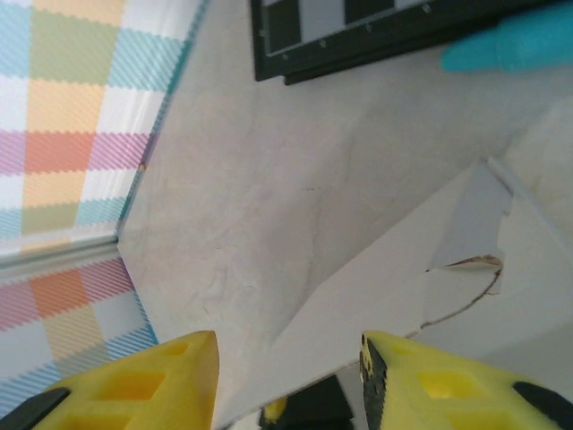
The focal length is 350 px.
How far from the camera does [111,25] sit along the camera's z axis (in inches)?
16.16

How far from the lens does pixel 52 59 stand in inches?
16.07

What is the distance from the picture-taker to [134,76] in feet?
1.580

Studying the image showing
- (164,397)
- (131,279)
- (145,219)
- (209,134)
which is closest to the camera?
(164,397)

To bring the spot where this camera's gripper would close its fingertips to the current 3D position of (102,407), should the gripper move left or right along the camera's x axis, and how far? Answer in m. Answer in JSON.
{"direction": "left", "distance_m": 0.032}

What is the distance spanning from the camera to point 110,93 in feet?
1.591

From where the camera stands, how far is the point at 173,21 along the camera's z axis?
1.450 feet

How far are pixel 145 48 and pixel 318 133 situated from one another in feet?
0.926

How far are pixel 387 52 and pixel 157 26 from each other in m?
0.315

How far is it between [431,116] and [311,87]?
0.393ft

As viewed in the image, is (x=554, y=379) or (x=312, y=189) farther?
(x=312, y=189)

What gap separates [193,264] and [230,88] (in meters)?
0.270

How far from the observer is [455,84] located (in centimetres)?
24.4

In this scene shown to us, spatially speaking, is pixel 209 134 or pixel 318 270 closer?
pixel 318 270

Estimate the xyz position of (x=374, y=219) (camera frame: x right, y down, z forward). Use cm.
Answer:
(8.0, 0.2, 30.7)

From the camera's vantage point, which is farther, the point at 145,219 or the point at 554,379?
the point at 145,219

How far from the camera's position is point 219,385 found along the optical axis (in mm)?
548

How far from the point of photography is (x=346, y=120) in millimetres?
311

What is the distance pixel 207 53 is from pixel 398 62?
0.850 feet

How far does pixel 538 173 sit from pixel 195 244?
16.87 inches

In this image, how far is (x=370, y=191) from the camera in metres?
0.306

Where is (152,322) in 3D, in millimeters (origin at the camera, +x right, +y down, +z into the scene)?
(-257, 211, 694)

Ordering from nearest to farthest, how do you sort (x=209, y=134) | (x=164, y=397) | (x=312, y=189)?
(x=164, y=397), (x=312, y=189), (x=209, y=134)

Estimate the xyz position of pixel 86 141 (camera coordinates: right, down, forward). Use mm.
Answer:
(-300, -114, 535)

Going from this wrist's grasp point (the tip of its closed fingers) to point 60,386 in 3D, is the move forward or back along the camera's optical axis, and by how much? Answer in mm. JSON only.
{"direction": "back", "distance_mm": 28}

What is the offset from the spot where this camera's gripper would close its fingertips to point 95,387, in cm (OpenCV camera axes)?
(-3.6, -0.4, -2.9)

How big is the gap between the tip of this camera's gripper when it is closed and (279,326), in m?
0.343
